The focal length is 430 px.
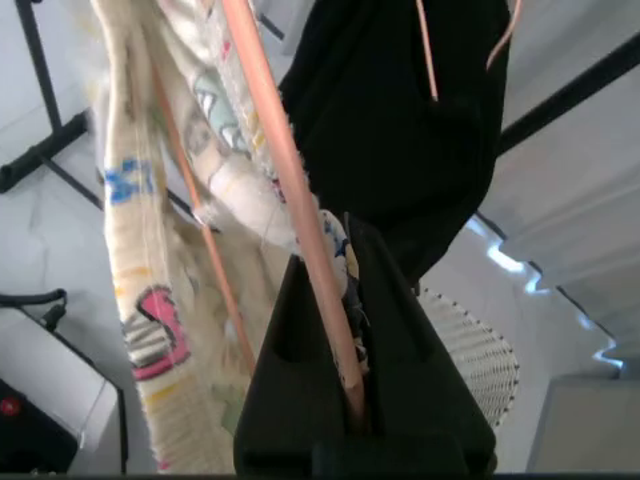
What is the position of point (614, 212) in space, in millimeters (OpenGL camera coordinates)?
(863, 80, -1306)

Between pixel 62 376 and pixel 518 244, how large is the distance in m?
1.423

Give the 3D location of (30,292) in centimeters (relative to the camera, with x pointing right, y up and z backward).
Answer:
(-68.3, -12.4, -97.8)

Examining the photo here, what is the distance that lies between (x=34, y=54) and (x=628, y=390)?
5.896 feet

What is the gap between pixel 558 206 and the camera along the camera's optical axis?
141.5 centimetres

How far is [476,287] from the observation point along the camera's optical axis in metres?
1.519

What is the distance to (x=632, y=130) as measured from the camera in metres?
1.141

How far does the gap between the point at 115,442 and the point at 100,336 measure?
32.5cm

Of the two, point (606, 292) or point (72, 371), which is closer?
point (72, 371)

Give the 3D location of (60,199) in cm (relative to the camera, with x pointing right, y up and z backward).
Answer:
(-66.3, 10.4, -106.7)

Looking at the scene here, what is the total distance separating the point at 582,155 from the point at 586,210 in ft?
0.614

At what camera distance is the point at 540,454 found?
1.356 meters

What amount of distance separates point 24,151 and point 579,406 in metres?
1.795

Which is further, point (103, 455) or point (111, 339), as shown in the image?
point (111, 339)

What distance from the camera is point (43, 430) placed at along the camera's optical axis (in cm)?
69.7

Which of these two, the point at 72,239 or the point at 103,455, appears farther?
the point at 72,239

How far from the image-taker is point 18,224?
1011mm

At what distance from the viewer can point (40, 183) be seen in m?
1.061

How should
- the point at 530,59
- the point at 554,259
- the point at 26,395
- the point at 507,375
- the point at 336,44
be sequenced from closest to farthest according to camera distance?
the point at 336,44, the point at 26,395, the point at 507,375, the point at 530,59, the point at 554,259

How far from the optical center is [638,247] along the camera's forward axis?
1.334 meters

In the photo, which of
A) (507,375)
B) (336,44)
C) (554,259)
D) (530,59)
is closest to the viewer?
(336,44)

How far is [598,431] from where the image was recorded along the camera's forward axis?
1.298m

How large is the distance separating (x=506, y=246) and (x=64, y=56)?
1.528 m
